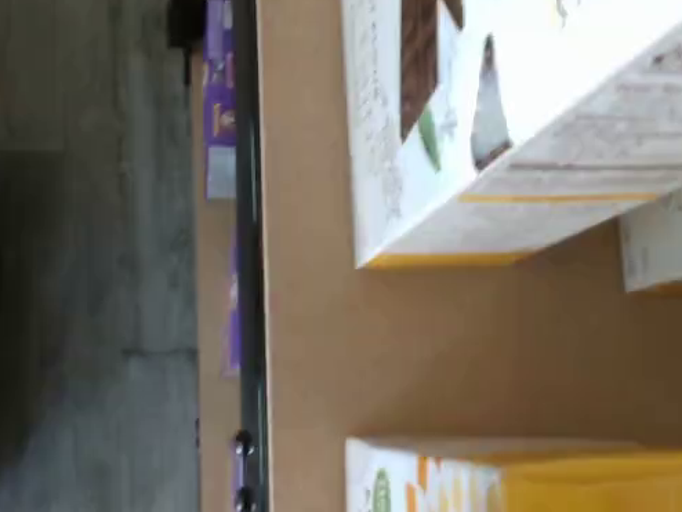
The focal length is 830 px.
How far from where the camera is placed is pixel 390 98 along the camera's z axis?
0.219m

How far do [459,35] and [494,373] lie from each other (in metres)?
0.136

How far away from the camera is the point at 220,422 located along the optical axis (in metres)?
0.889

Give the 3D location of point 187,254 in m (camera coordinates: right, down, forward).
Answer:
(-0.183, -0.002, 0.987)

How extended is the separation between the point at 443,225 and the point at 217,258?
741 mm

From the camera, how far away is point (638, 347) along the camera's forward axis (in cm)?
28.3

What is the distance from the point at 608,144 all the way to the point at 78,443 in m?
0.879

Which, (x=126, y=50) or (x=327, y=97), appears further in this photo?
(x=126, y=50)

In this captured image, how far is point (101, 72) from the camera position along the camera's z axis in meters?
1.011

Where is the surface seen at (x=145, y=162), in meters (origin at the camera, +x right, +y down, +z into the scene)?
(-0.234, -0.112, 0.999)

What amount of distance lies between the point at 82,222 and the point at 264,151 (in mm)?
752

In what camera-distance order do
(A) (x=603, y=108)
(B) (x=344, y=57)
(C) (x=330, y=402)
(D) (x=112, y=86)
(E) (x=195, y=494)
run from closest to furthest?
(A) (x=603, y=108) → (C) (x=330, y=402) → (B) (x=344, y=57) → (E) (x=195, y=494) → (D) (x=112, y=86)

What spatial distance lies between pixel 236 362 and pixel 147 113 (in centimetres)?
40.9

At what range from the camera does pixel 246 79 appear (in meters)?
0.314

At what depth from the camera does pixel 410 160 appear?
203mm

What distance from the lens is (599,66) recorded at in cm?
11.6

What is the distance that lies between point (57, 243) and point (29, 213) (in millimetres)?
47

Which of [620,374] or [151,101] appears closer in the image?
[620,374]

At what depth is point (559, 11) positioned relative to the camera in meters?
0.126

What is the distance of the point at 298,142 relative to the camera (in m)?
0.275

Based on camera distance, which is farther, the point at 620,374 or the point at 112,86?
the point at 112,86

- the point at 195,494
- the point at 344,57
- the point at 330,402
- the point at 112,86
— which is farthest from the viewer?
the point at 112,86

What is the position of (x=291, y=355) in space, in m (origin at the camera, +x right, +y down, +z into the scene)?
(-0.015, 0.031, 0.261)
